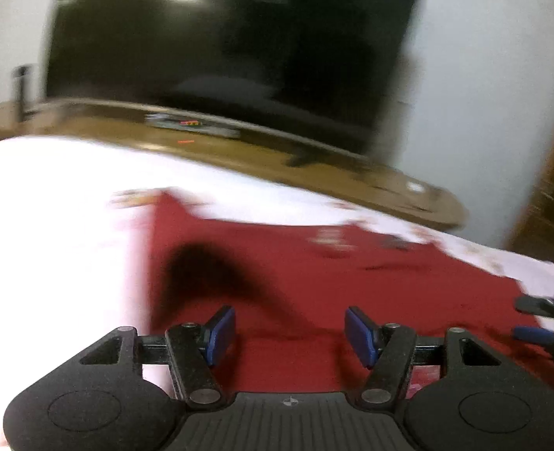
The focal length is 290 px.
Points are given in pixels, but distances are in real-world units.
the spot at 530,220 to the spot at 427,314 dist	126.5 centimetres.
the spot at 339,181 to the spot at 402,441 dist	74.3 centimetres.
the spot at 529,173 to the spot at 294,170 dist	120.3 centimetres.
